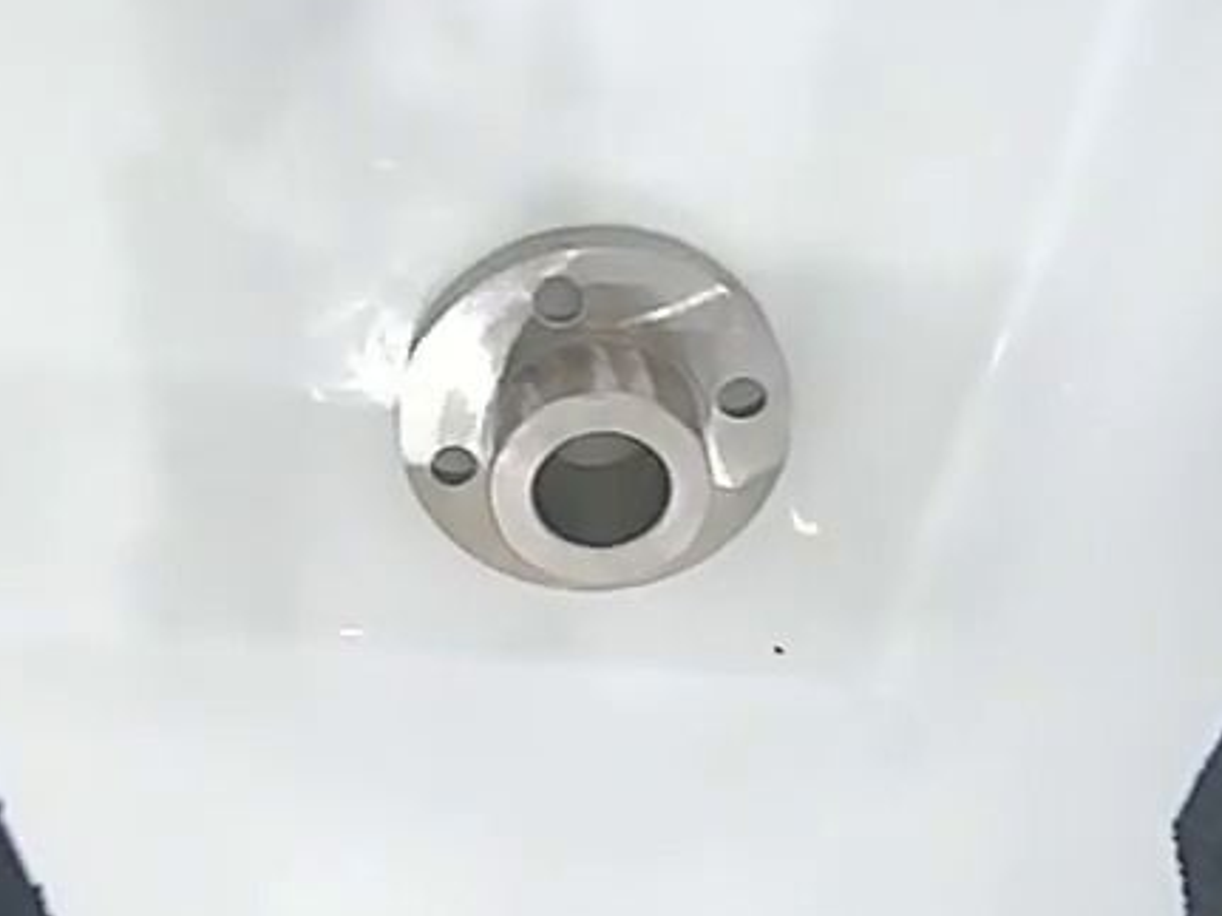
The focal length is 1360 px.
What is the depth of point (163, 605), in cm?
21.8
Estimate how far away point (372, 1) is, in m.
0.168
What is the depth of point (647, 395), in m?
0.183
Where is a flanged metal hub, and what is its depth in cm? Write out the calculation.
Pixel: (593, 398)
Endpoints: (398, 408), (789, 408)
Span in the image = 789 - 398 = 391 px
Real span ≈ 5.6 cm
Depth = focal length * real span / span in the image = 1360 * 5.6 / 391 = 19.5 cm
